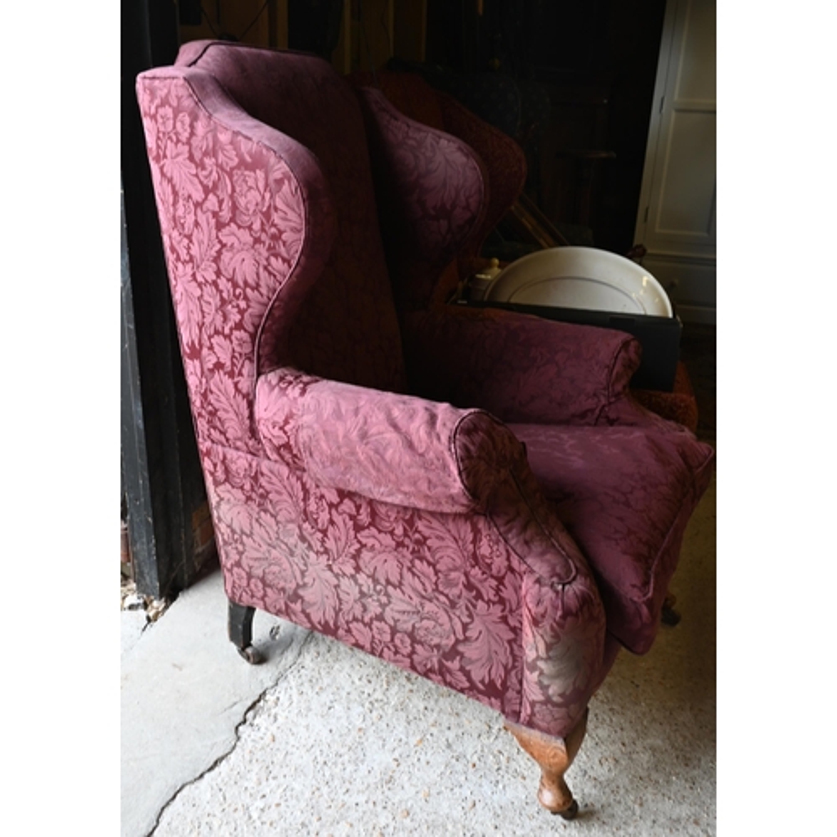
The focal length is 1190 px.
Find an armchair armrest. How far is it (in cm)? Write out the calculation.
Location: (385, 442)
Opposite edges: (255, 412), (506, 472)
Apparent size = sqrt((506 - 255)^2 + (472 - 412)^2) = 258 px
True size: about 40.7 cm
Distance = focal length * true size / apparent size = 1190 * 40.7 / 258 = 187.7 cm
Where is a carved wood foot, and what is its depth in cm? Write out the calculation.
Location: (553, 764)
Opposite edges: (546, 735), (564, 817)
Apparent size = sqrt((564 - 546)^2 + (817 - 735)^2) = 84 px
True size: about 14.3 cm
Distance = focal length * true size / apparent size = 1190 * 14.3 / 84 = 202.6 cm
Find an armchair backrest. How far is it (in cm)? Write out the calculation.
Location: (265, 226)
Opposite edges: (235, 46), (258, 447)
Apparent size = sqrt((258 - 235)^2 + (447 - 46)^2) = 402 px
True size: about 68.1 cm
Distance = focal length * true size / apparent size = 1190 * 68.1 / 402 = 201.6 cm
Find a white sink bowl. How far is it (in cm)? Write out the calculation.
Location: (581, 283)
Opposite edges: (496, 277), (665, 292)
Apparent size = sqrt((665 - 496)^2 + (292 - 277)^2) = 170 px
True size: about 40.9 cm
Distance = focal length * true size / apparent size = 1190 * 40.9 / 170 = 286.3 cm
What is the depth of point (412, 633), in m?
2.07
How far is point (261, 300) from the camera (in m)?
1.97
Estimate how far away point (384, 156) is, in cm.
239.2
